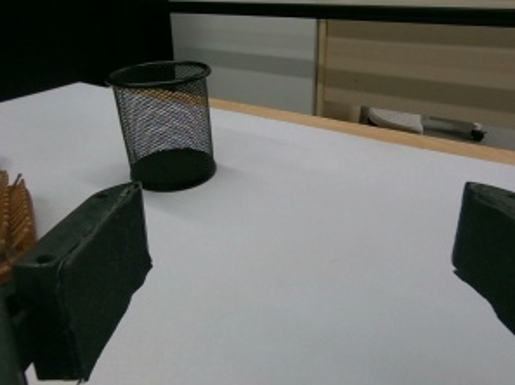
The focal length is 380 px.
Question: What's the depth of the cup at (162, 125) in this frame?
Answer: 311 millimeters.

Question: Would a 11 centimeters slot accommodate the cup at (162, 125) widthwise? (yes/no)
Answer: Yes.

